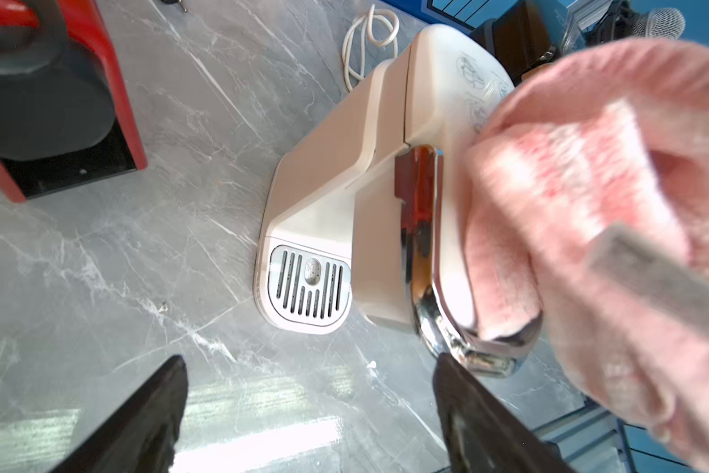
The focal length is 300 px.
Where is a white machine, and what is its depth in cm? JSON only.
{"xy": [362, 242], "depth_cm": 19.8}
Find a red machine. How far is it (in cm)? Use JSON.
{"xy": [5, 56], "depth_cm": 10.9}
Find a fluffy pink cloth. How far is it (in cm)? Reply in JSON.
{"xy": [618, 138], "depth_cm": 8.9}
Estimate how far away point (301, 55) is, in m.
0.447
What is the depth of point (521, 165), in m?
0.099
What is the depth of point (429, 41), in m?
0.191
